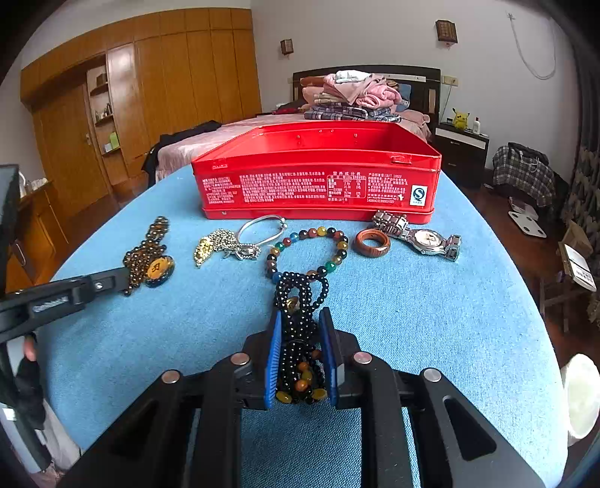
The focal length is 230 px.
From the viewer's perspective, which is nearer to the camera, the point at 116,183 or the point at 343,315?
the point at 343,315

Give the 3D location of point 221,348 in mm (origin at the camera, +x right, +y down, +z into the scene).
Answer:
(-45, 52, 119)

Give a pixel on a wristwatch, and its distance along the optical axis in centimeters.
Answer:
[428, 237], 17.3 centimeters

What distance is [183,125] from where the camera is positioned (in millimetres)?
2520

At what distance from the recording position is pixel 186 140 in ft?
4.347

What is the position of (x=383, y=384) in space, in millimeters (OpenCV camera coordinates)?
(26, 40, 60)

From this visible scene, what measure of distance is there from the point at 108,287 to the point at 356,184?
0.722ft

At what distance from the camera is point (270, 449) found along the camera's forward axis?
7.5 centimetres

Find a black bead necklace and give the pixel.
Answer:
(300,300)

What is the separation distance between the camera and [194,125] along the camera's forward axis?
264.0cm

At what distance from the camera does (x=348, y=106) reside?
46.14 inches

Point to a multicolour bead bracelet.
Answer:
(338, 240)

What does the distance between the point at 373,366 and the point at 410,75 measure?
255.4 cm

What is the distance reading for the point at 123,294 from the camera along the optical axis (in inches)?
6.23

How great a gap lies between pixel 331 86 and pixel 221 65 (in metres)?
2.540

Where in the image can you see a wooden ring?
(372, 243)

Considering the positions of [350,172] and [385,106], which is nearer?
[350,172]

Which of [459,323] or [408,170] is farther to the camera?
[408,170]

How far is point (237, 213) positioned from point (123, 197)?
10.220 ft

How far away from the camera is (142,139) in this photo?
2.187m

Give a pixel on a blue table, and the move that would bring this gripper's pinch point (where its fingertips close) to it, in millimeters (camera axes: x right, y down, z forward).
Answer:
(431, 319), offset (79, 2, -9)

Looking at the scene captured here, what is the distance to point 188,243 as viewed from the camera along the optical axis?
0.209m

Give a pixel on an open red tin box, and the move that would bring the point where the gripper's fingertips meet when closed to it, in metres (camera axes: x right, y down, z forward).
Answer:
(319, 180), offset (0.015, -0.102, 0.063)
